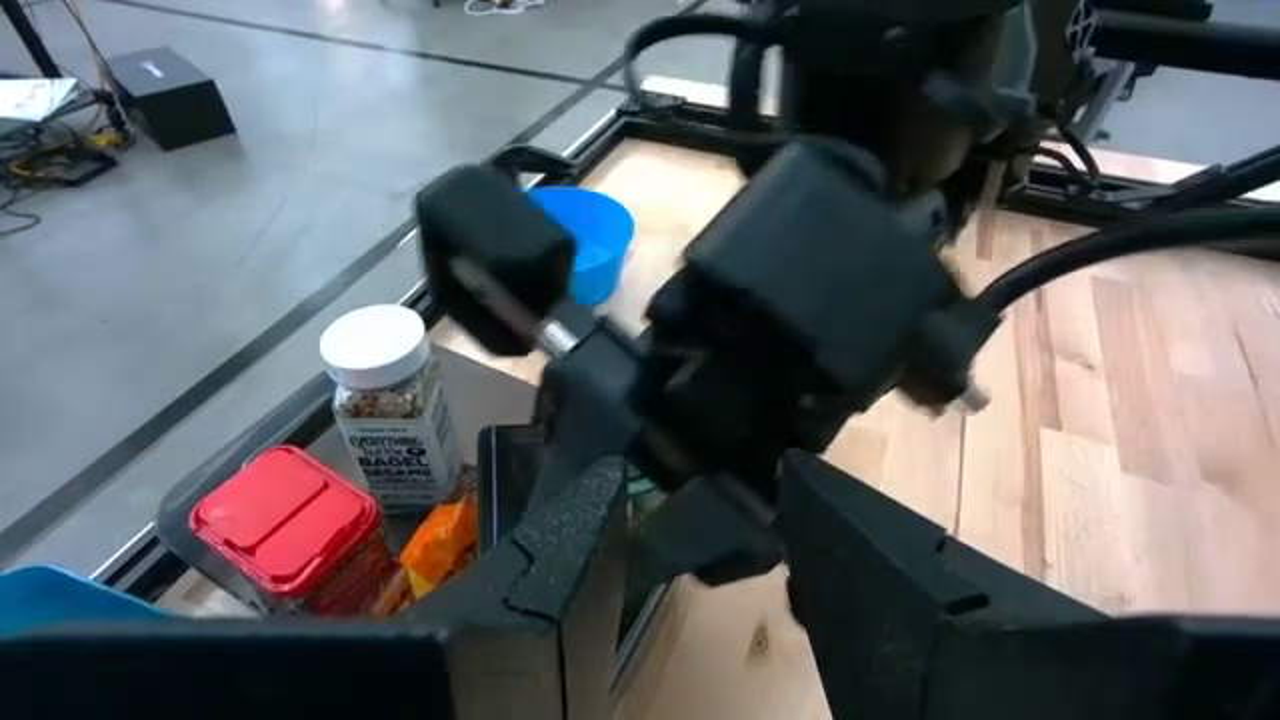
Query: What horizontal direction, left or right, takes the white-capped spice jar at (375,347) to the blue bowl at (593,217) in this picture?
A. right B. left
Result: A.
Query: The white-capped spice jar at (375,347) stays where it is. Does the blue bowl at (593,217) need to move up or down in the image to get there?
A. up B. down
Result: B.
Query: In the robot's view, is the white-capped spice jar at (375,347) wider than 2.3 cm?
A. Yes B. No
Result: A.
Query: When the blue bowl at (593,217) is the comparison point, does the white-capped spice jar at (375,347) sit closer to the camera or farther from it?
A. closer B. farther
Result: A.
